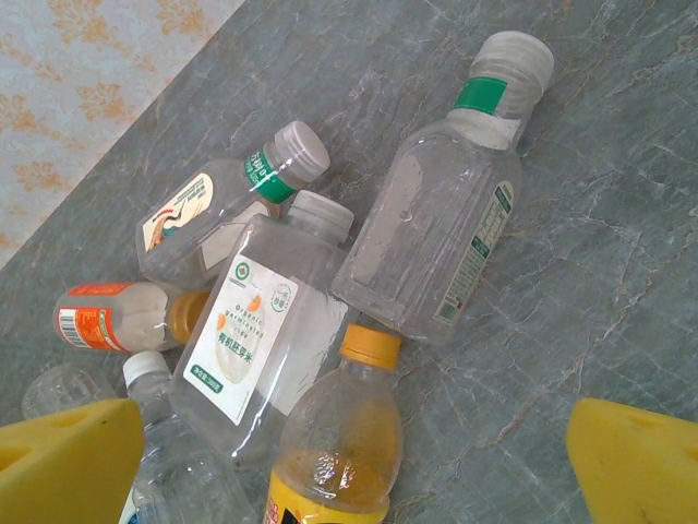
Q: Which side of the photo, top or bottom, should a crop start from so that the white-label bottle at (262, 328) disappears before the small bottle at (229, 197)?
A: bottom
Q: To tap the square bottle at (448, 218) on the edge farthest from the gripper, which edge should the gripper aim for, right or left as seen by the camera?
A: right
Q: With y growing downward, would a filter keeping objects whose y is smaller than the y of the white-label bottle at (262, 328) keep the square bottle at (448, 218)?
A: yes
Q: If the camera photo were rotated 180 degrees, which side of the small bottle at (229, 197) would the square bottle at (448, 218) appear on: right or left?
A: left
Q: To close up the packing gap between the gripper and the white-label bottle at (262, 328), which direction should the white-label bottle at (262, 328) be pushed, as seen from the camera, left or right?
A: right
